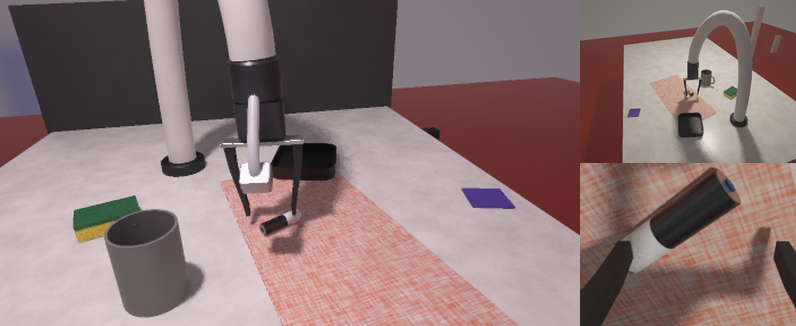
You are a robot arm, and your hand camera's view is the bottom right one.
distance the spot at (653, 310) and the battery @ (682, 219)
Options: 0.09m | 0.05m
0.09m
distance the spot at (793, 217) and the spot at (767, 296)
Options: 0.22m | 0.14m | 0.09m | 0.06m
0.06m
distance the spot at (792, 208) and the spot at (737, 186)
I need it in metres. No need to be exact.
0.03m.
